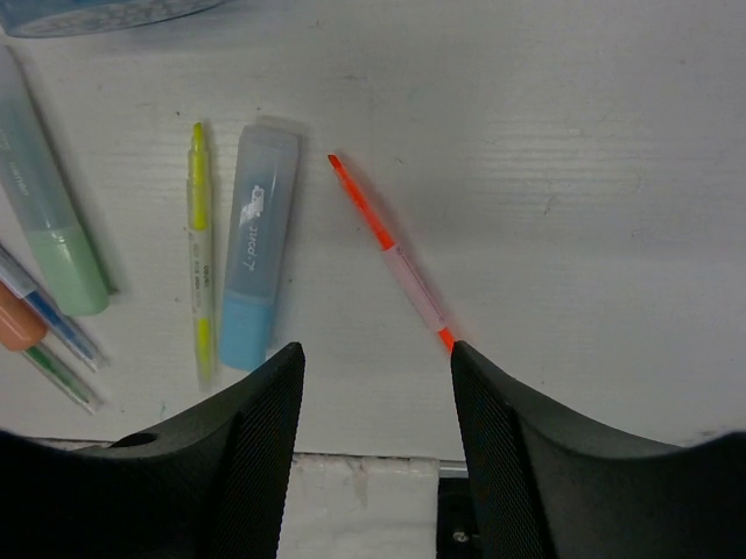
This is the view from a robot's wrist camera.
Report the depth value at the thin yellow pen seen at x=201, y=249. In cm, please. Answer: approximately 20.7 centimetres
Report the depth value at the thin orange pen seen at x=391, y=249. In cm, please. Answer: approximately 20.0 centimetres
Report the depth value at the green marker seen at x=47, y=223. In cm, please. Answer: approximately 19.7 centimetres
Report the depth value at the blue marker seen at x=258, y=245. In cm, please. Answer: approximately 19.4 centimetres
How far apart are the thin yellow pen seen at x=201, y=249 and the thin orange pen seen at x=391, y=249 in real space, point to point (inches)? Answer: approximately 3.4 inches
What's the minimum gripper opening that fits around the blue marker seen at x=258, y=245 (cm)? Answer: approximately 2.3 centimetres
